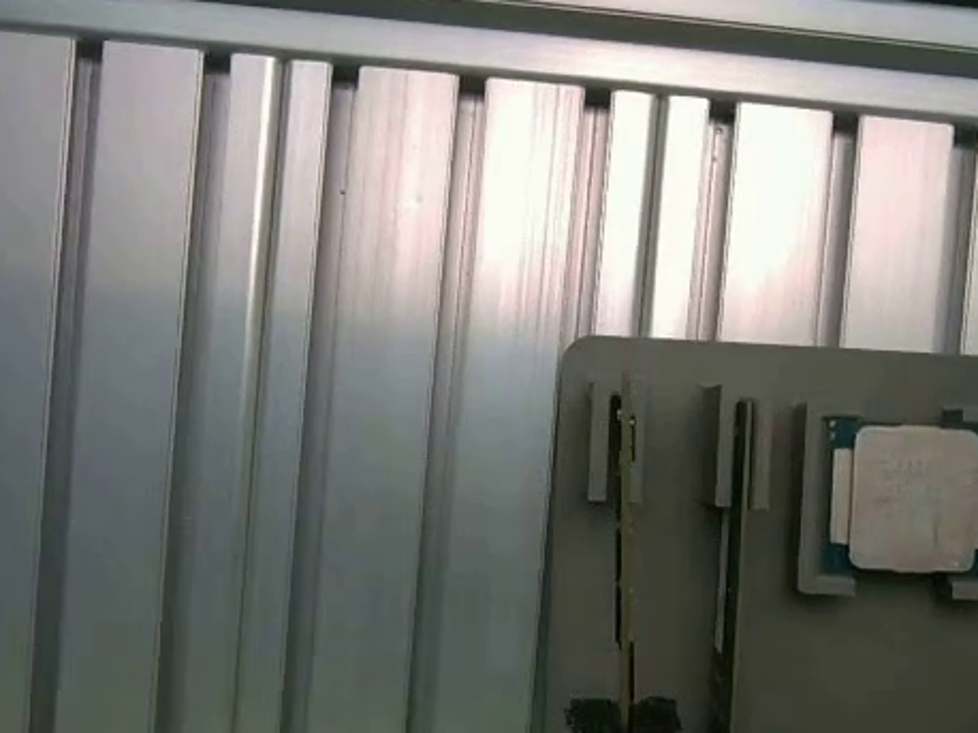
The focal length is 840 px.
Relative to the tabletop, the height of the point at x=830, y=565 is 0.018m.
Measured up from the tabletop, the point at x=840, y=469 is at 0.020m.
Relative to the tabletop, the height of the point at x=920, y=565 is 0.020m.
